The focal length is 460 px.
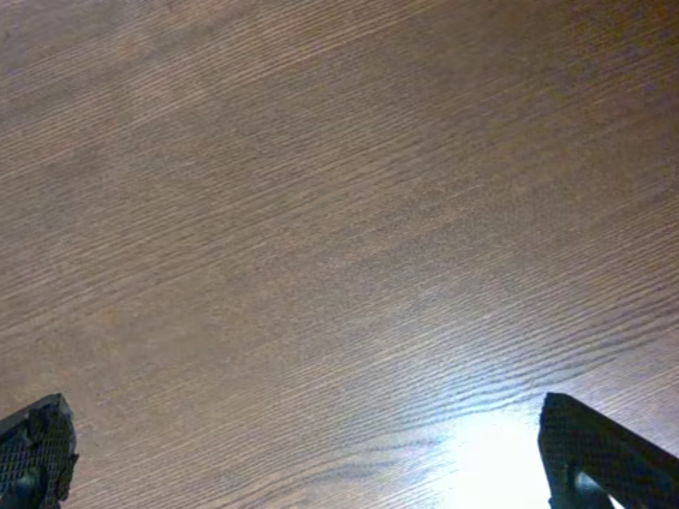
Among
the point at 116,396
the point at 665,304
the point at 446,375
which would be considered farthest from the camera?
the point at 665,304

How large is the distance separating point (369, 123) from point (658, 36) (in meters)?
0.223

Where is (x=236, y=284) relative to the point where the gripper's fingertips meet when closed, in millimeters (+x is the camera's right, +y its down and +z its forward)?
(-59, -14, 205)

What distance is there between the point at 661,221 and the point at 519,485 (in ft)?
0.687

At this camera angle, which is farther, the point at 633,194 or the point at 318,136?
the point at 633,194

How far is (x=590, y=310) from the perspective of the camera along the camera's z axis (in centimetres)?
33.4

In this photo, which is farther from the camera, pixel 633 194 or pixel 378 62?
pixel 633 194

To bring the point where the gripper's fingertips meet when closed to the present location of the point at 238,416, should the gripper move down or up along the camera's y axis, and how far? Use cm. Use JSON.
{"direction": "down", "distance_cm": 7.1}

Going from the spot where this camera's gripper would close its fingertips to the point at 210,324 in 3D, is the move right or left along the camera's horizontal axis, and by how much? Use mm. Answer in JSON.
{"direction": "left", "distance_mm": 76}

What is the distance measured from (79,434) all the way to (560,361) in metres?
0.324

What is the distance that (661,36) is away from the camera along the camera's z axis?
35.4 cm

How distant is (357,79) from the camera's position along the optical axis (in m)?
0.320

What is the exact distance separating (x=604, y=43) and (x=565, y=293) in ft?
0.602

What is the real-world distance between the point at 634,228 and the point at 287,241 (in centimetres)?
24.4

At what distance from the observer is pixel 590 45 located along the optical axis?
34.6 centimetres

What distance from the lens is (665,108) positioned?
35.1 centimetres

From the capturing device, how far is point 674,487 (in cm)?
6.7

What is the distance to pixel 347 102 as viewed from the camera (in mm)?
318

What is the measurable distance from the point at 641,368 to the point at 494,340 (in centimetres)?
10.6

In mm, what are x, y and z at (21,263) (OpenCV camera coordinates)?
(-208, 6, 280)

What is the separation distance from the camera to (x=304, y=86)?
1.031 feet

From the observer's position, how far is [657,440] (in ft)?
1.100

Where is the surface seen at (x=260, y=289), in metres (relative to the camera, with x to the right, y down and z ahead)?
(-0.053, 0.023, 0.302)

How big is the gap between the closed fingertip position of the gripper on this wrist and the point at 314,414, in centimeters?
22.0

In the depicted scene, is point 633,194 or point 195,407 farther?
point 633,194

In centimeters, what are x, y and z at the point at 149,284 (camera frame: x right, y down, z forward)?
(-12.5, 2.0, 29.2)

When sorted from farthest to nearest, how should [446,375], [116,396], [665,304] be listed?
[665,304] → [446,375] → [116,396]
